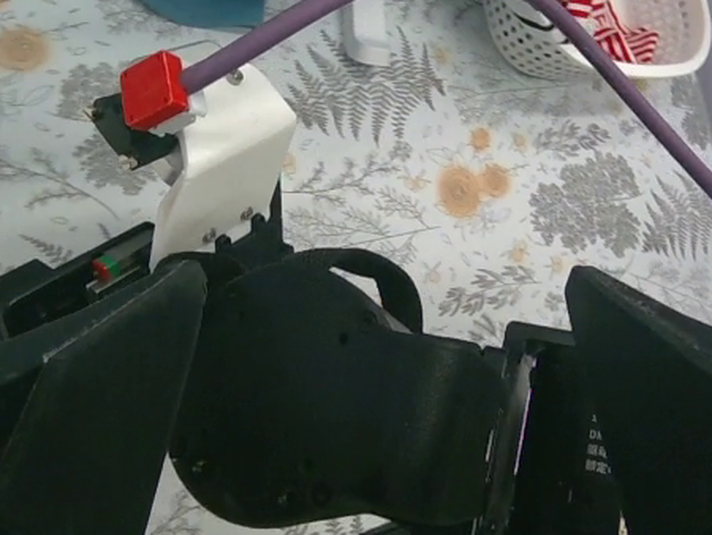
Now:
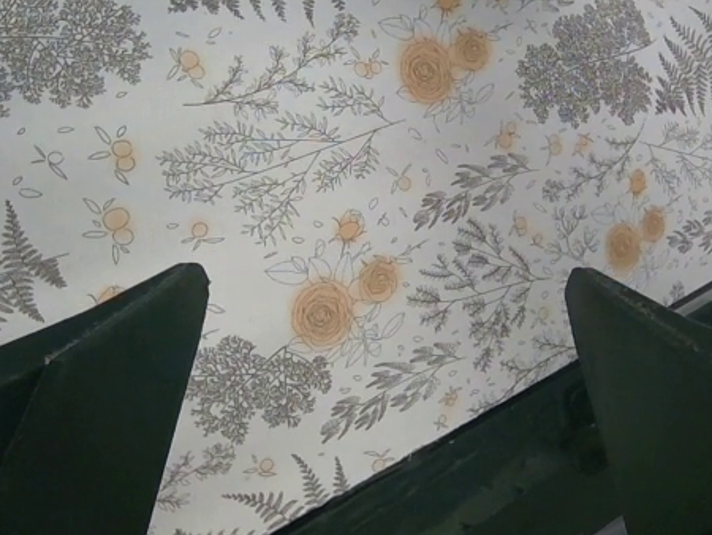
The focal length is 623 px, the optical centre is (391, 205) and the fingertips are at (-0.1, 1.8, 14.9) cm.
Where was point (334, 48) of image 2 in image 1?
[391, 165]
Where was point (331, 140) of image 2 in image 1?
[381, 233]
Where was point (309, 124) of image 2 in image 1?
[366, 219]
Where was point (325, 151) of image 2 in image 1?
[376, 241]
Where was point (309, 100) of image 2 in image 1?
[368, 201]
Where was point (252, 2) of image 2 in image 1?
[336, 124]
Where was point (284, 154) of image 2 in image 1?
[345, 239]
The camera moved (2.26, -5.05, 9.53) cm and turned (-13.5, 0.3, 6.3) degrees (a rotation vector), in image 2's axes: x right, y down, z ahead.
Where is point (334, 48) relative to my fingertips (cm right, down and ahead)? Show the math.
Match in image 1: (391, 165)
Lens distortion: small
Without the rotation = (391, 165) rotated by (13.5, -0.3, -6.3) degrees = (375, 13)
Disparity in x = 375 − 334 = 41 px
Pixels from centre = 375 − 391 = -16 px
Depth = (focal length × move right − pixels from centre × move ahead) ÷ disparity = (623 × 2.26 − (-16) × 9.53) ÷ 41 = (1407.98 − (-152.48)) ÷ 41 = 1560.46 ÷ 41 = 38.1 cm
Right of the camera = (x − centre x) × depth ÷ focal length = (334 − 391) × 38.1 ÷ 623 = -3.5 cm
Down from the camera = (y − centre y) × depth ÷ focal length = (48 − 205) × 38.1 ÷ 623 = -9.6 cm
From the fingertips = (right, down, depth) − fingertips = (-3.5, -9.6, 38.1) − (-0.1, 1.8, 14.9) = (-3.4, -11.4, 23.2) cm
Between the fingers? no
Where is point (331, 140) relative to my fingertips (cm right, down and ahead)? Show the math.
Match in image 1: (381, 233)
Lens distortion: small
Without the rotation = (381, 233) rotated by (13.5, -0.3, -6.3) degrees = (373, 86)
Disparity in y = 86 − 140 = -54 px
Pixels from centre = 86 − 205 = -119 px
Depth = (focal length × move down − pixels from centre × move ahead) ÷ disparity = (623 × (-5.05) − (-119) × 9.53) ÷ (-54) = (-3146.15 − (-1134.07)) ÷ (-54) = -2012.08 ÷ (-54) = 37.3 cm
Right of the camera = (x − centre x) × depth ÷ focal length = (331 − 391) × 37.3 ÷ 623 = -3.6 cm
Down from the camera = (y − centre y) × depth ÷ focal length = (140 − 205) × 37.3 ÷ 623 = -3.9 cm
From the fingertips = (right, down, depth) − fingertips = (-3.6, -3.9, 37.3) − (-0.1, 1.8, 14.9) = (-3.5, -5.7, 22.4) cm
Between the fingers? no
